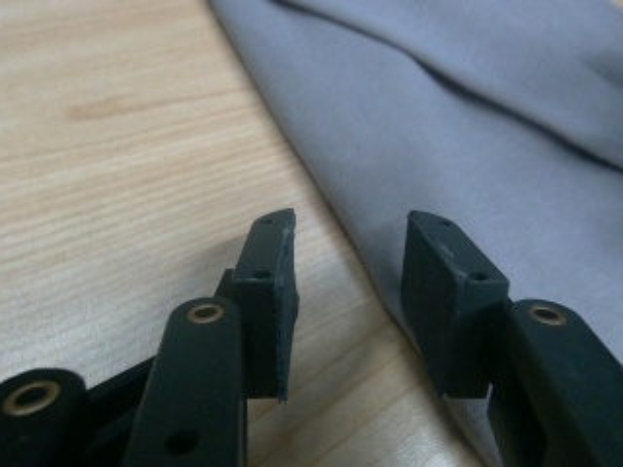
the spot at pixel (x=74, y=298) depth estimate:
102 mm
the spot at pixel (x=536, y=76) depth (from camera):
166 mm
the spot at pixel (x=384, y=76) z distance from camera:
151 mm
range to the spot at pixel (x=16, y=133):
123 mm
